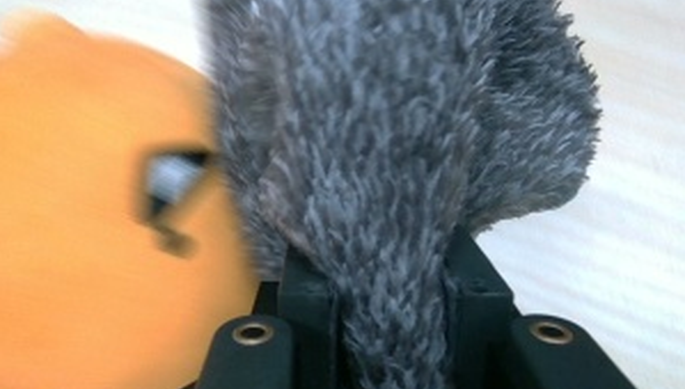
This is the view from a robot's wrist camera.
lens-to-orange plush at (19,209) distance - 0.131 meters.
range to pixel (298,186) - 0.079 meters.
pixel (296,138) z distance from camera - 0.079 meters.
nearest pick (pixel (624,287), pixel (138,278)) - Pixel (138,278).
depth at pixel (349,225) - 0.077 meters.
range to pixel (166,257) - 0.131 meters.
pixel (79,264) depth value - 0.129 meters.
